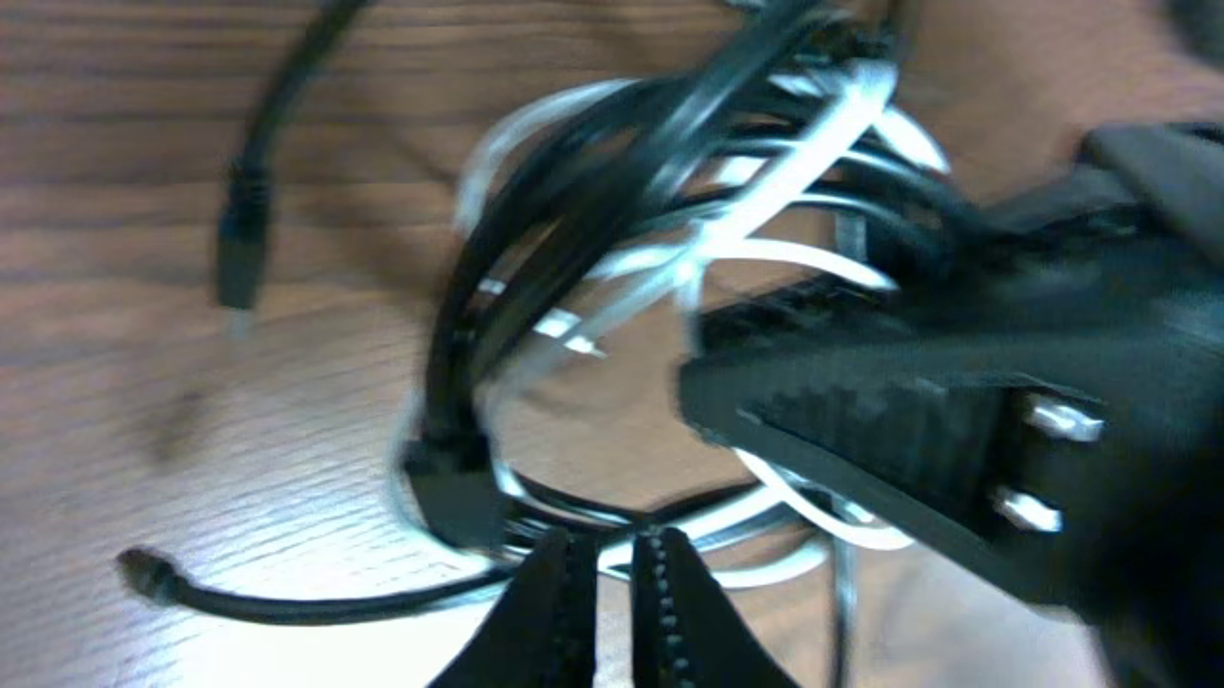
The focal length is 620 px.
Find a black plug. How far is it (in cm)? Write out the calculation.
Position in the image: (243, 222)
Endpoints: (234, 333), (249, 165)
Size in the image = √((249 − 234)² + (333 − 165)²) = 169 px
Physical size ≈ 4.9 cm
Distance from the camera = focal length × physical size ÷ size in the image = 620 × 4.9 ÷ 169 = 18.0 cm
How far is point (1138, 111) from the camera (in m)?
0.40
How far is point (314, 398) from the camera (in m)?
0.19
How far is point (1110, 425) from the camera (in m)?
0.08
